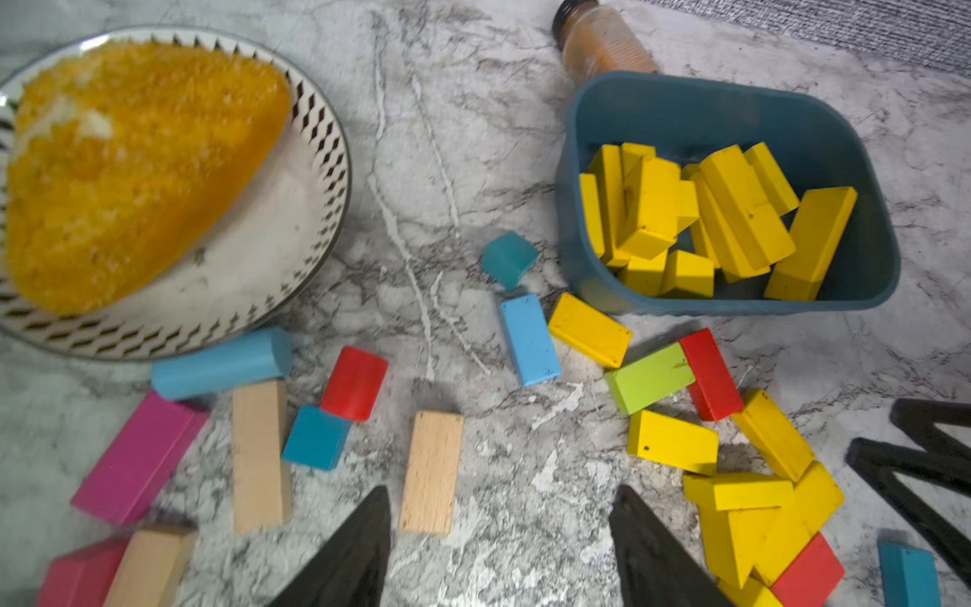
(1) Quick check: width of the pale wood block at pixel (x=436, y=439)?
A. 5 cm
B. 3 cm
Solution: B.
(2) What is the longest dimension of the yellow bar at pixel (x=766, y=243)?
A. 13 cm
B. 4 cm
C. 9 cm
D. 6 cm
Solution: C.
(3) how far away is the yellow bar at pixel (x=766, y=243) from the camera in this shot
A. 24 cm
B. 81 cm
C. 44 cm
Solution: A.
